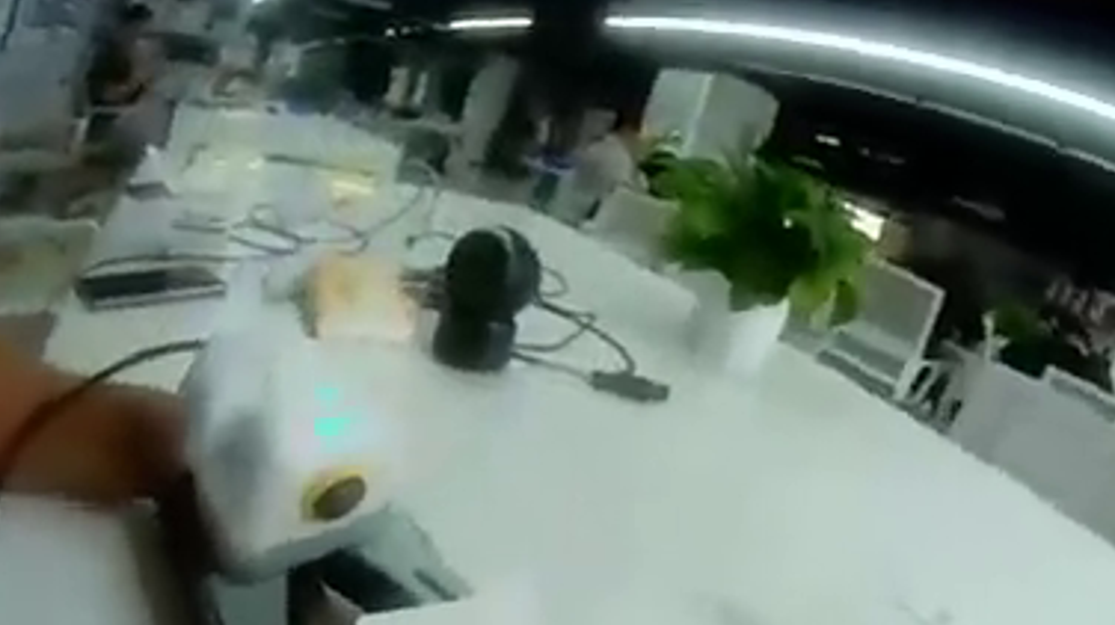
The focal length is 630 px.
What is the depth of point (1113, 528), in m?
0.864
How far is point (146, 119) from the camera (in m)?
2.347
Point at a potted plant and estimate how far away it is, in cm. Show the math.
Pixel: (763, 229)
Endpoints: (697, 271), (854, 228)
Size in pixels = sqrt((854 - 697)^2 + (271 - 228)^2) = 163 px
Actual size: about 22.6 cm
Distance = focal length * actual size / size in pixels = 630 * 22.6 / 163 = 87.3 cm
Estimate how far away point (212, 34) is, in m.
3.258
